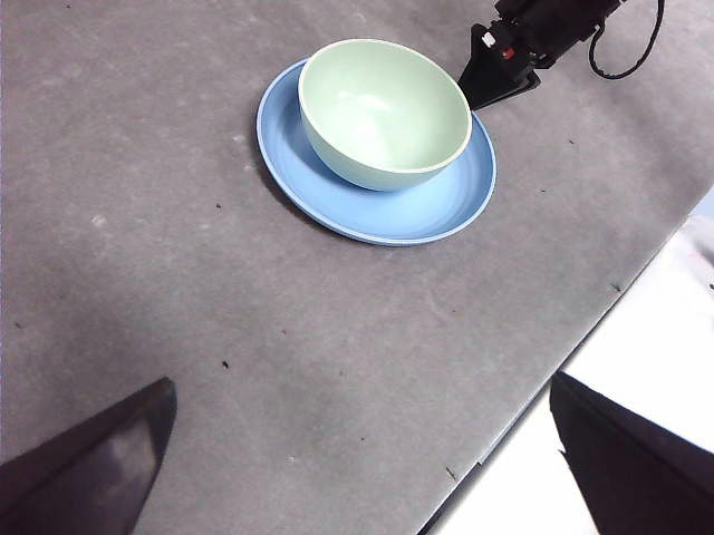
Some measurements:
fingertips to the pale mint-green ridged ceramic bowl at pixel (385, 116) under 0.3 m? Answer: no
Estimate how far the blue plate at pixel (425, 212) sits to the left or right of the gripper tips. Measure in m. Answer: 0.048 m right
Tell me how much farther the gripper must advance to line up with the blue plate. Measure in m. Answer: approx. 0.299 m
